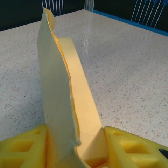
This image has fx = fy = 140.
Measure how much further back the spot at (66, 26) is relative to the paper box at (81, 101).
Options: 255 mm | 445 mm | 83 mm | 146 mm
445 mm

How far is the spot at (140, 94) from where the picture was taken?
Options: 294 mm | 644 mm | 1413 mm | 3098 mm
294 mm

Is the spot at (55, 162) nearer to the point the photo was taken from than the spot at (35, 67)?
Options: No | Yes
Yes

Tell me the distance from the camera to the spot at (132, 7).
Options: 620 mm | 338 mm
620 mm

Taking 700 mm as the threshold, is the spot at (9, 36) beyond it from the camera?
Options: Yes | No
No

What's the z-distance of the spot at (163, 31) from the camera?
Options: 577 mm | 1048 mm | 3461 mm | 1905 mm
577 mm

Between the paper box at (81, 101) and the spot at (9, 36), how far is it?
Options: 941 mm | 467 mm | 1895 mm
467 mm

